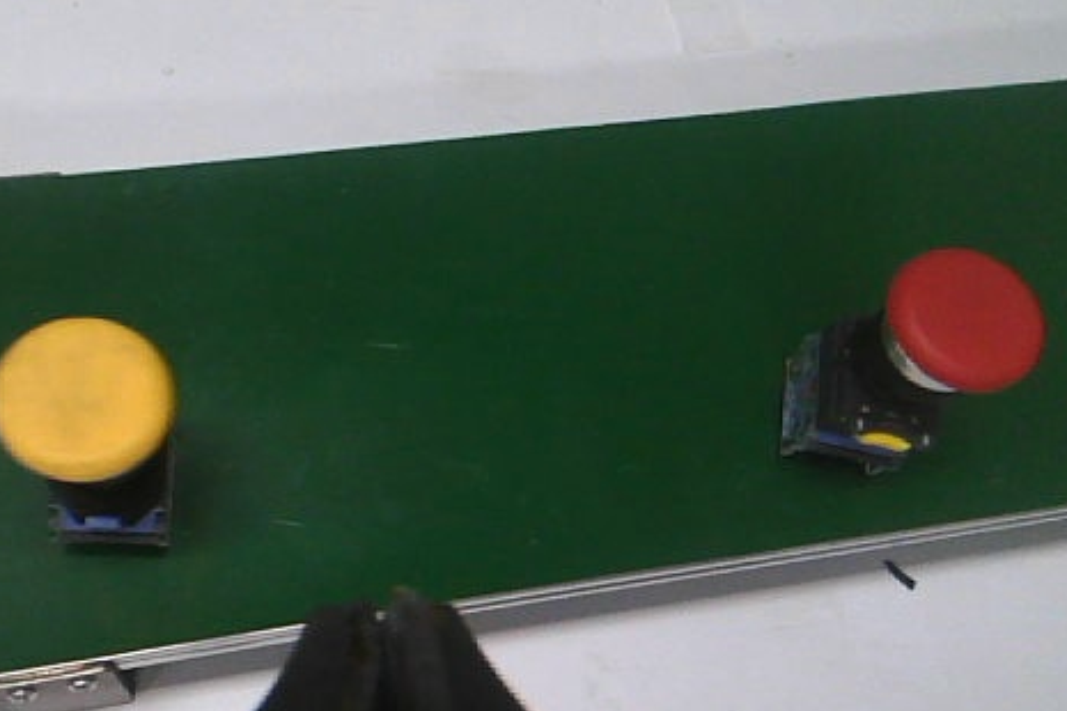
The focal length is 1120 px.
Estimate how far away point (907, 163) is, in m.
0.384
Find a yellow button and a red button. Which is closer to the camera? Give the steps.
Yellow button: pixel (81, 397), depth ~ 25.0 cm
Red button: pixel (967, 317), depth ~ 28.1 cm
Compare the depths: 25.0 < 28.1
Answer: yellow button
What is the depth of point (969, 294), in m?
0.284
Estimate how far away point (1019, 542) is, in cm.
41.9
